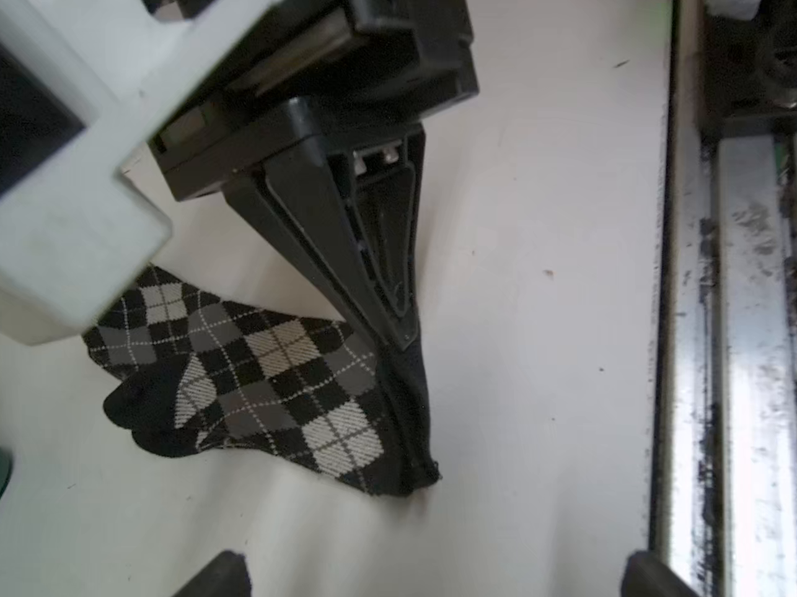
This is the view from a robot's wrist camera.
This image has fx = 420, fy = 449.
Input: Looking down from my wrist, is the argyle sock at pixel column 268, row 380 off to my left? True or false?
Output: True
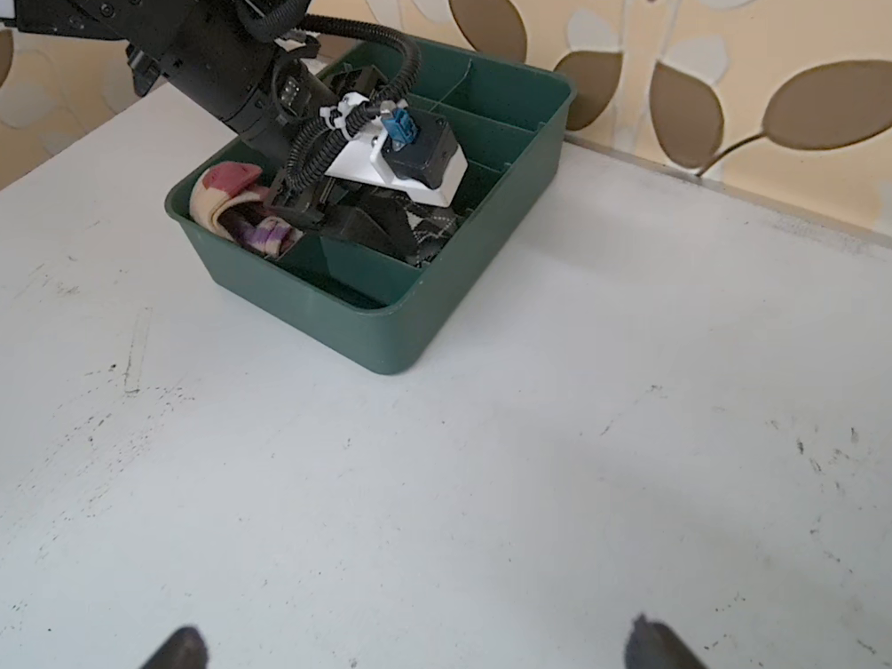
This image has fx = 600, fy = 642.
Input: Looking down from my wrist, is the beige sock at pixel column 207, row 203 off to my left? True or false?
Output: True
